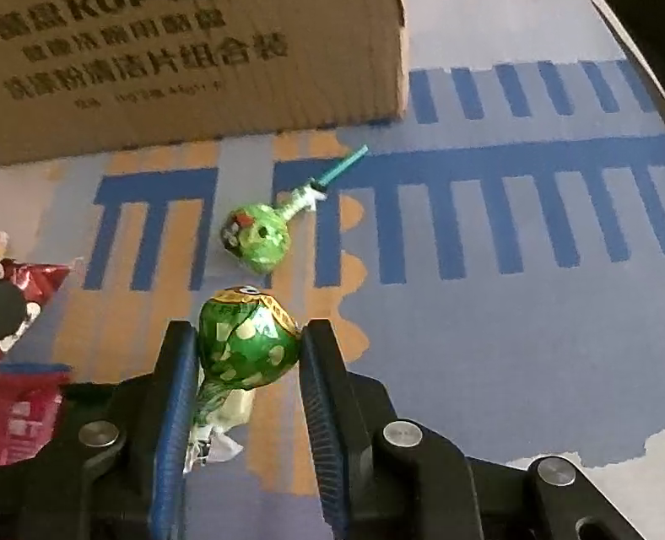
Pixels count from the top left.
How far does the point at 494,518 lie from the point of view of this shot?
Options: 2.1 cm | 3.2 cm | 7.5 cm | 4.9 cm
7.5 cm
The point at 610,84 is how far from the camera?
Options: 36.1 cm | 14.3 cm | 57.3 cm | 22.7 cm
22.7 cm
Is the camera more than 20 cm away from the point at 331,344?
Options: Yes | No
No
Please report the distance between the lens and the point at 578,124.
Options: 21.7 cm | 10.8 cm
21.7 cm
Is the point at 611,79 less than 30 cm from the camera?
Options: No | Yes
Yes
